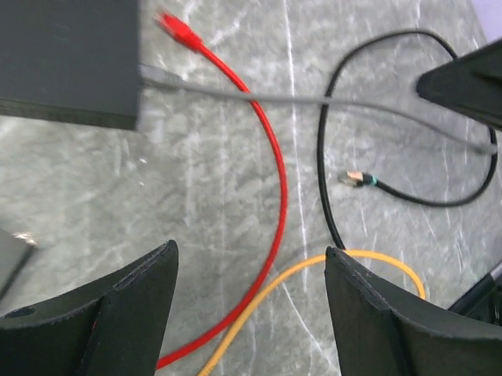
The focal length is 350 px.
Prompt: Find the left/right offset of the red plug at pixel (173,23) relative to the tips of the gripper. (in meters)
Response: 0.071 left

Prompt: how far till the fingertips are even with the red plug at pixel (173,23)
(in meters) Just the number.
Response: 0.215

